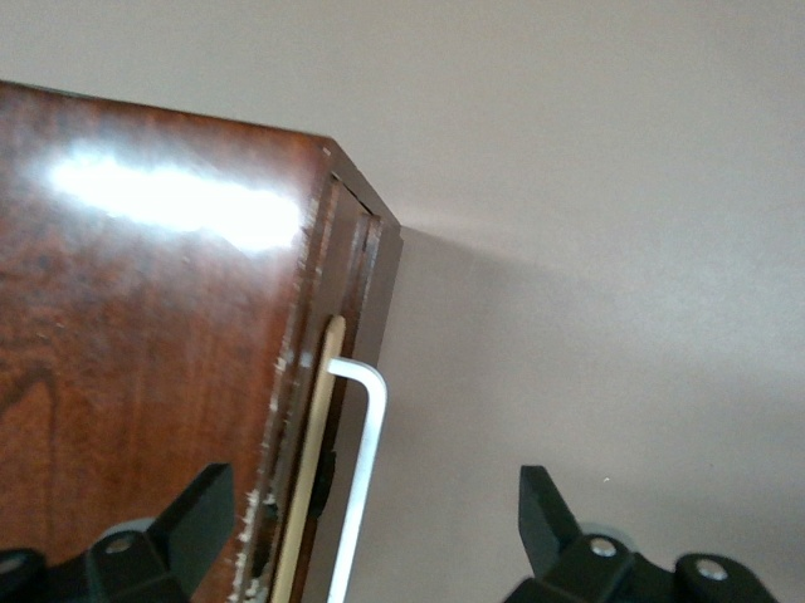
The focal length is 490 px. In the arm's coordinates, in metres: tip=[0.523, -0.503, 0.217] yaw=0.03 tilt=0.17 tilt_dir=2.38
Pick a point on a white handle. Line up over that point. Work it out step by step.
White handle: pixel (342, 367)
Where the gripper would land: (428, 393)
Gap right in the image ≈ -0.028 m
Gap up in the image ≈ 0.036 m
Image right, in the arm's axes = (cos(yaw), sin(yaw)) = (cos(0.03), sin(0.03)) = (1.000, 0.030)
Image up, in the arm's axes = (-sin(yaw), cos(yaw)) = (-0.030, 1.000)
Move = gap right · image right + gap up · image up = -0.028 · (1.000, 0.030) + 0.036 · (-0.030, 1.000) = (-0.029, 0.035) m
Target = tip + move = (0.523, -0.503) + (-0.029, 0.035) = (0.494, -0.468) m
Length of the move = √((-0.029)² + 0.035²) = 0.045 m
Lined up before the move (within 0.02 m)? 0.045 ≥ 0.02, so no
